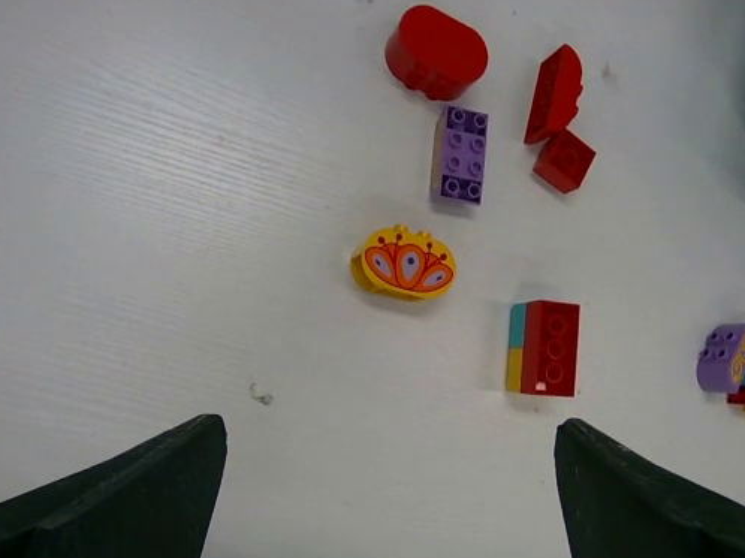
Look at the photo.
(1) Looking at this photo directly, which side of the picture is the purple brick at pixel x=727, y=353 on, left or right?
Solution: right
(2) Suppose a toss meant for the purple brick at pixel x=727, y=353 hit the yellow-orange lego at pixel x=401, y=264 instead. Did it go wide to the right or left of the target, as seen by the camera?
Solution: left
(3) Suppose the picture is drawn on a screen starting at its top row. Which shows up first, the yellow-orange lego at pixel x=401, y=264 or the purple brick at pixel x=727, y=353?
Solution: the yellow-orange lego
